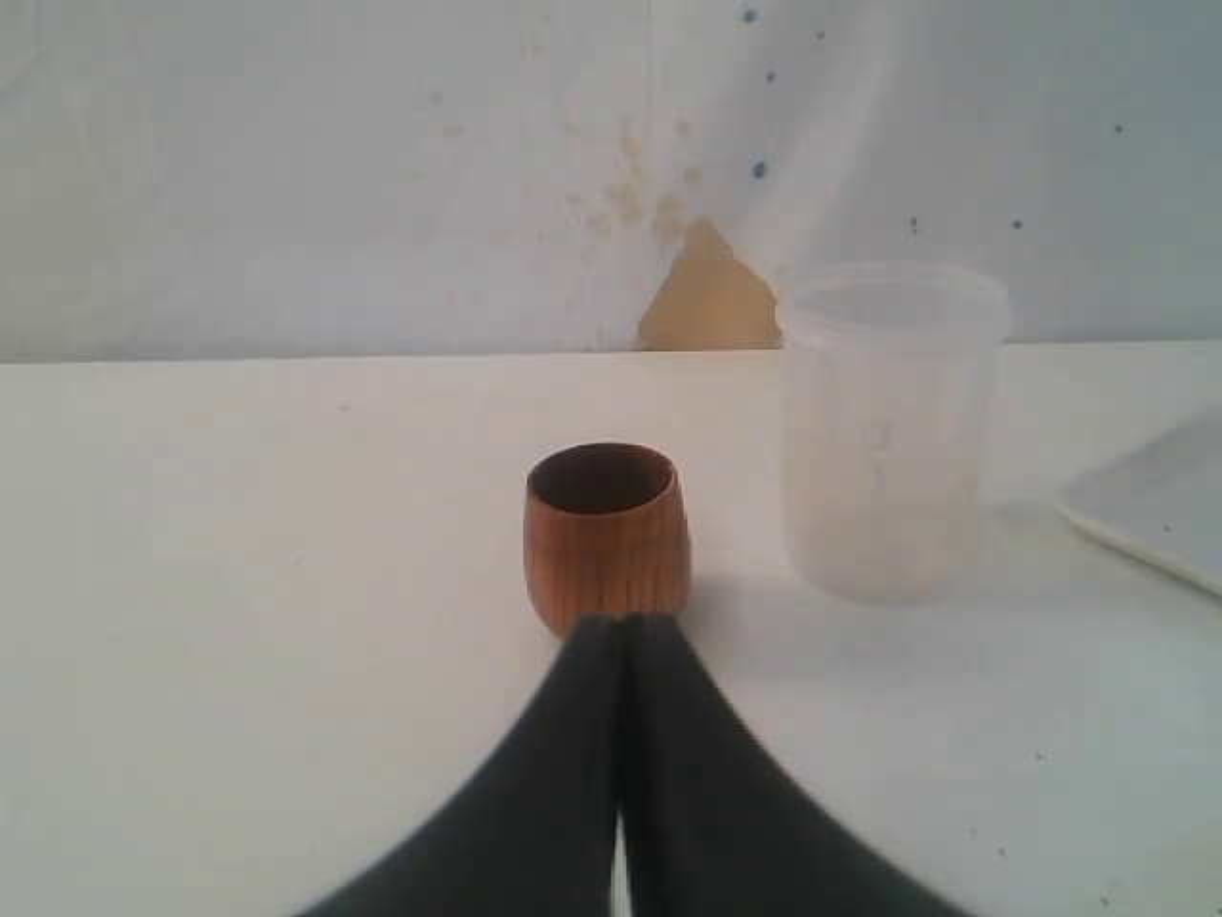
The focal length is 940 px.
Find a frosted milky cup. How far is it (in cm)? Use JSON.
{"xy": [888, 430], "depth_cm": 39.0}
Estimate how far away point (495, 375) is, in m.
0.718
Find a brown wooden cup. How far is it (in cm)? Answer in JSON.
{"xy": [606, 537], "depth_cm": 36.7}
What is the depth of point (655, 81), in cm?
68.5
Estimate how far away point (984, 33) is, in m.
0.650
